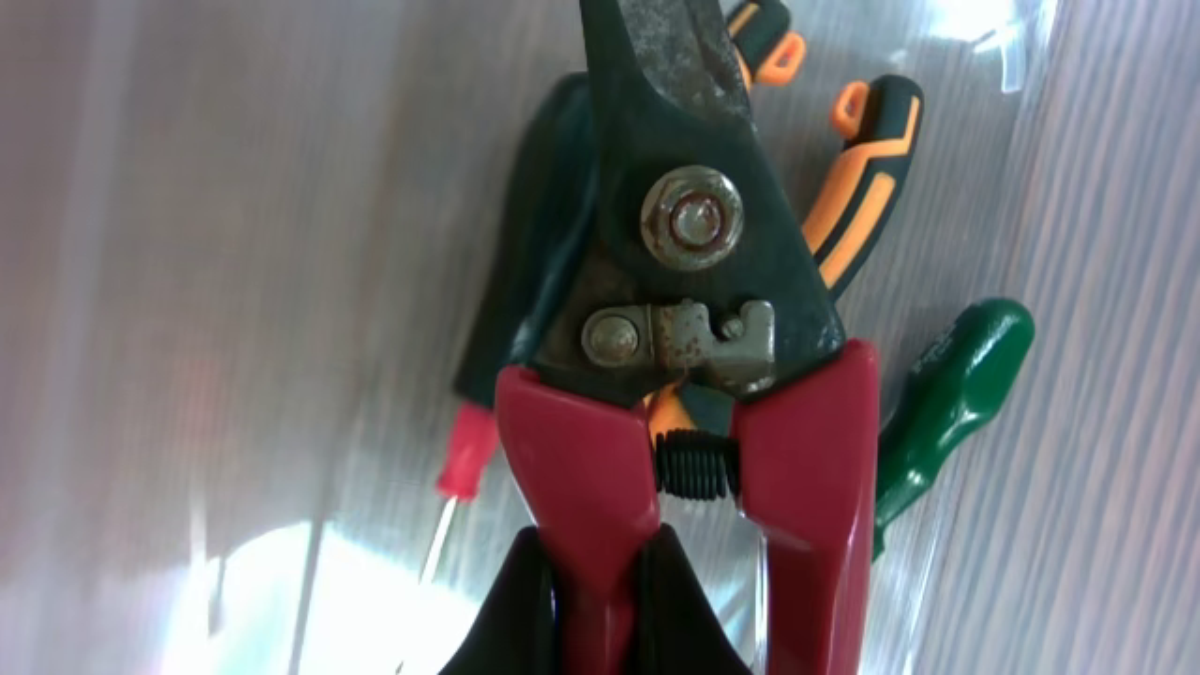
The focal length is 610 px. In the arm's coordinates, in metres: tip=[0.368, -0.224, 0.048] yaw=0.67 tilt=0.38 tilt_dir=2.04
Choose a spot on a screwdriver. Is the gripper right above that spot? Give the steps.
Screwdriver: at (964, 372)
Spot straight below the gripper: (595, 555)
Error right in the image ≈ 0.090 m
Error up in the image ≈ 0.023 m
Image right, in the arm's axes = (cos(yaw), sin(yaw)) = (cos(0.67), sin(0.67)) = (0.784, 0.621)
Image up, in the arm's axes = (-sin(yaw), cos(yaw)) = (-0.621, 0.784)
Move = error right × image right + error up × image up = 0.090 × (0.784, 0.621) + 0.023 × (-0.621, 0.784) = (0.056, 0.074) m
Target = tip + move = (0.368, -0.224) + (0.056, 0.074) = (0.424, -0.150) m
Length of the move = √(0.056² + 0.074²) = 0.093 m
Lined up (within 0.02 m)? 0.093 ≥ 0.02, so no
